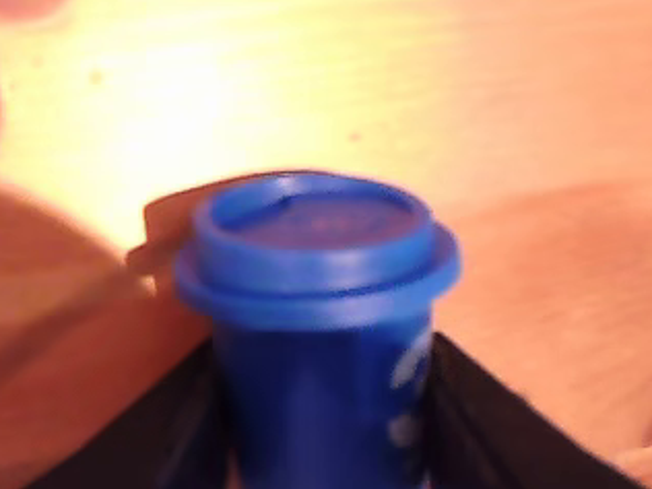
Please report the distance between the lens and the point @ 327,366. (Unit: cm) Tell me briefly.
Roughly 10.8cm.
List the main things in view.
Lidded cup, dark gripper fingers, wooden surface
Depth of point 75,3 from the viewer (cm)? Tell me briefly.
Maybe 12.3cm.
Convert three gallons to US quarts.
12 quarts
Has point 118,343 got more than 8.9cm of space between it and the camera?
yes
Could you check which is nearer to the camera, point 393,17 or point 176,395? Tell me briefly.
Point 176,395.
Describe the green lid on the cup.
The lid on the cup is blue, not green.
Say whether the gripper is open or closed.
Closed around an object
